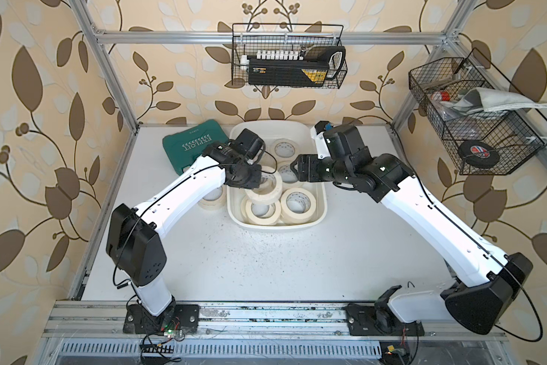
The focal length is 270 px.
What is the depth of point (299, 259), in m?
0.866
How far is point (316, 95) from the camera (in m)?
1.146
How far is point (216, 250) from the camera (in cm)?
88.2
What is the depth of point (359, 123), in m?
1.260
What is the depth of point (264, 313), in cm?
76.8
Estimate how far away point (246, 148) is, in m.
0.631
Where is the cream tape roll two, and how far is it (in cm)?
(298, 218), 88.0 cm
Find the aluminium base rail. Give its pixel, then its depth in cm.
(226, 328), 74.3 cm
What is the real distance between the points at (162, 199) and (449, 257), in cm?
47.9
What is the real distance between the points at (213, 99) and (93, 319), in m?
0.844
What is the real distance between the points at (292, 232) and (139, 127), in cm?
82.4
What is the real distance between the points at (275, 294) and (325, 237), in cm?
24.3
